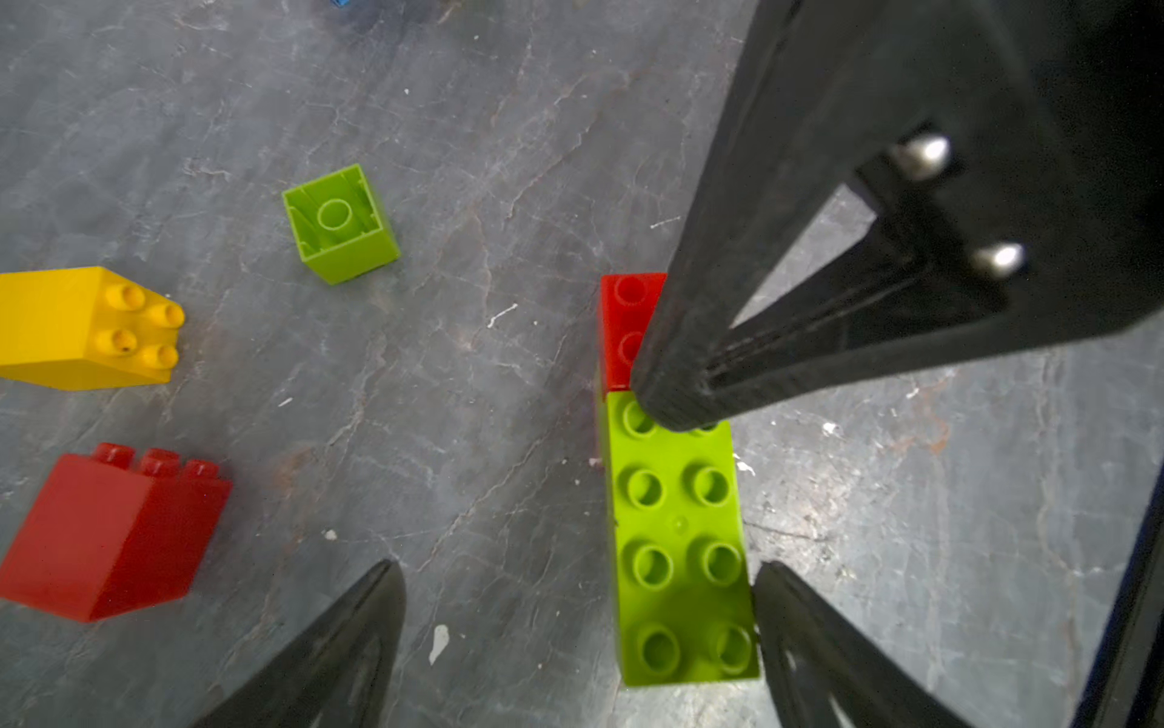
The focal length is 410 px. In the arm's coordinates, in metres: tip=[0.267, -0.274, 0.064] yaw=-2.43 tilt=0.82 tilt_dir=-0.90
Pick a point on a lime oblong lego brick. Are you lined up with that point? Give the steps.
Lime oblong lego brick: at (680, 541)
Spot straight below the gripper: (573, 570)
Error right in the picture ~ 0.025 m
Error up in the picture ~ 0.012 m
Picture right, in the arm's axes = (cos(yaw), sin(yaw)) = (cos(-2.43), sin(-2.43)) = (-0.757, -0.653)
Picture up, in the arm's axes = (-sin(yaw), cos(yaw)) = (0.653, -0.757)
Move = error right * picture right + error up * picture up = 0.025 * (-0.757, -0.653) + 0.012 * (0.653, -0.757) = (-0.011, -0.025) m
New position = tip + move = (0.267, -0.274) + (-0.011, -0.025) = (0.256, -0.299) m
Distance to move = sqrt((-0.011)**2 + (-0.025)**2) = 0.027 m
Lined up (within 0.02 m)? 0.027 >= 0.02, so no
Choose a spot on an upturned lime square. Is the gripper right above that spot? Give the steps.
Upturned lime square: at (341, 219)
Spot straight below the gripper: (573, 570)
Error right in the picture ~ -0.094 m
Error up in the picture ~ 0.125 m
Picture right, in the arm's axes = (cos(yaw), sin(yaw)) = (cos(-2.43), sin(-2.43)) = (-0.757, -0.653)
Picture up, in the arm's axes = (-sin(yaw), cos(yaw)) = (0.653, -0.757)
Move = error right * picture right + error up * picture up = -0.094 * (-0.757, -0.653) + 0.125 * (0.653, -0.757) = (0.153, -0.033) m
New position = tip + move = (0.267, -0.274) + (0.153, -0.033) = (0.420, -0.307) m
Distance to move = sqrt(0.153**2 + (-0.033)**2) = 0.157 m
Lined up (within 0.02 m)? 0.157 >= 0.02, so no
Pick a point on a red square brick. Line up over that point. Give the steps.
Red square brick: at (619, 329)
Spot straight below the gripper: (573, 570)
Error right in the picture ~ 0.012 m
Error up in the picture ~ 0.063 m
Picture right, in the arm's axes = (cos(yaw), sin(yaw)) = (cos(-2.43), sin(-2.43)) = (-0.757, -0.653)
Picture up, in the arm's axes = (-sin(yaw), cos(yaw)) = (0.653, -0.757)
Move = error right * picture right + error up * picture up = 0.012 * (-0.757, -0.653) + 0.063 * (0.653, -0.757) = (0.032, -0.056) m
New position = tip + move = (0.267, -0.274) + (0.032, -0.056) = (0.299, -0.330) m
Distance to move = sqrt(0.032**2 + (-0.056)**2) = 0.064 m
Lined up already (within 0.02 m)? 0.064 >= 0.02, so no
